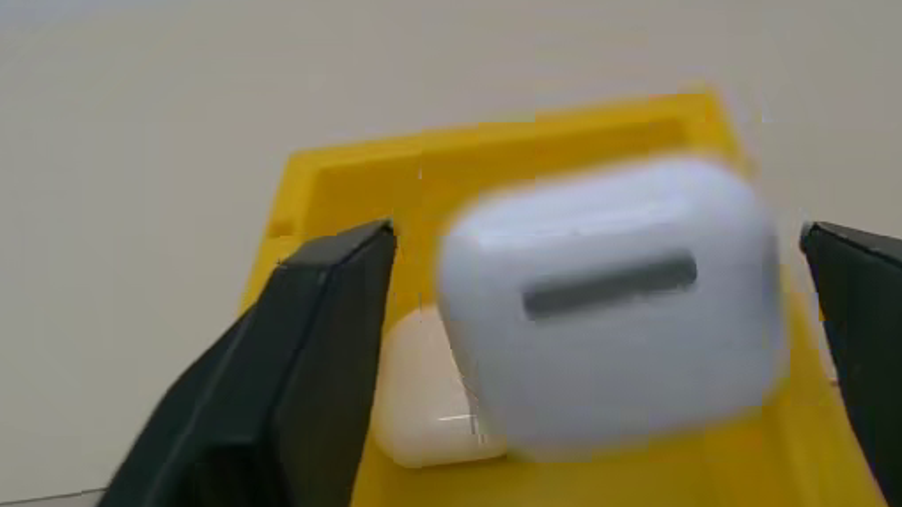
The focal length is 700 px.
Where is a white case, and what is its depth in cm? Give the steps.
Position in the image: (612, 312)
Edge pixels: (451, 341), (776, 269)
Span in pixels = sqrt((776 - 451)^2 + (341 - 269)^2) = 333 px
Actual span: about 4.4 cm
Depth = focal length * actual span / span in pixels = 700 * 4.4 / 333 = 9.2 cm
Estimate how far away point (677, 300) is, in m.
0.089
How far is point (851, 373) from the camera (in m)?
0.084
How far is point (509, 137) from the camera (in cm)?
18.8
